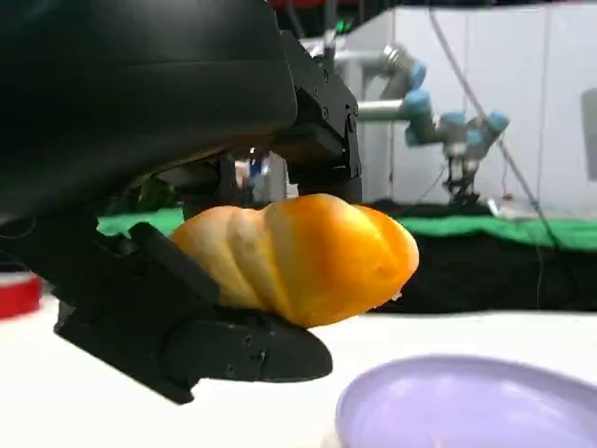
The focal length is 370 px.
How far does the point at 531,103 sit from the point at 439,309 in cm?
165.4

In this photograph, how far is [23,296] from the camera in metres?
0.530

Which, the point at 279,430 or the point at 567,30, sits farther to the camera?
the point at 567,30

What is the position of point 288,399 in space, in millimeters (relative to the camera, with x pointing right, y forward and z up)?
(-12, 299, -142)

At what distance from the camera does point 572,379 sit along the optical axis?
265 millimetres

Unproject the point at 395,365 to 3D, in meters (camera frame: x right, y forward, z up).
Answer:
(0.075, 0.298, -0.114)

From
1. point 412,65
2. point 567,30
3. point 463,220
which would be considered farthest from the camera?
point 567,30

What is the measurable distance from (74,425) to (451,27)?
7.259 ft

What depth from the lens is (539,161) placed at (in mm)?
1886

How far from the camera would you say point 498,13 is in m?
1.863

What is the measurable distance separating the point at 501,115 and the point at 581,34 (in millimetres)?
1048

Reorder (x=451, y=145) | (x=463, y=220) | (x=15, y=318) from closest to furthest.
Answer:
(x=15, y=318), (x=463, y=220), (x=451, y=145)

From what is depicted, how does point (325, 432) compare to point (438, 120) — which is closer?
point (325, 432)

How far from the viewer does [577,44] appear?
181.1 cm

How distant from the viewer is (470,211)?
1076 millimetres

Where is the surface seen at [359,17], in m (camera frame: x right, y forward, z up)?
(0.350, 2.275, 1.304)

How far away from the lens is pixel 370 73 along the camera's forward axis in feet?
5.442

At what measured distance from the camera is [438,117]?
46.08 inches

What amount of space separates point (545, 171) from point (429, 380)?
2.002m

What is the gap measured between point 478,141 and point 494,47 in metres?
0.979

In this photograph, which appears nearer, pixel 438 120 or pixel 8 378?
pixel 8 378

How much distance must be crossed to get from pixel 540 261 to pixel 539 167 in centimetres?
144.8

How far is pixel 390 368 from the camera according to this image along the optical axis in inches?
11.59
